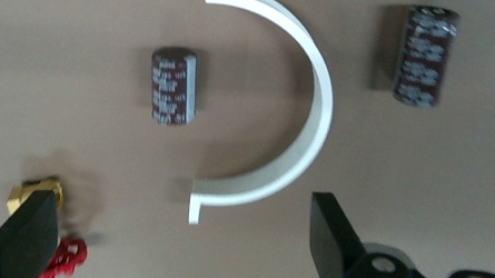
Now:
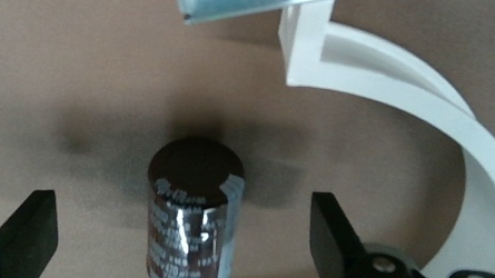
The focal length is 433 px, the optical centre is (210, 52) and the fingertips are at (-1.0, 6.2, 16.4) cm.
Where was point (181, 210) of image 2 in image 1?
[166, 66]
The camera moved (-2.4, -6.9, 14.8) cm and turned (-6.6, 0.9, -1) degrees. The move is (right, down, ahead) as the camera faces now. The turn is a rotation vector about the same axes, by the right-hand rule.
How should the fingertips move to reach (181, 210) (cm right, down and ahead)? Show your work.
Same point in image 1: (166, 66)
Lens distortion: small
Corrected for the turn = (166, 66) rotated by (6.6, -0.9, 1) degrees = (159, 15)
Parallax in y = 15 − 210 = -195 px
Pixels from centre = 15 − 52 = -37 px
Depth = (focal length × move down − pixels from centre × move ahead) / parallax = (433 × (-6.9) − (-37) × 14.8) / (-195) = (-2987.7 − (-547.6)) / (-195) = -2440.1 / (-195) = 12.5 cm
Right of the camera = (x − centre x) × depth / focal length = (181 − 210) × 12.5 / 433 = -0.8 cm
Down from the camera = (y − centre y) × depth / focal length = (210 − 52) × 12.5 / 433 = 4.6 cm
Offset = (right, down, depth) − fingertips = (-0.8, 4.6, 12.5) − (-1.0, 6.2, 16.4) = (0.2, -1.6, -3.9) cm
Between the fingers? no
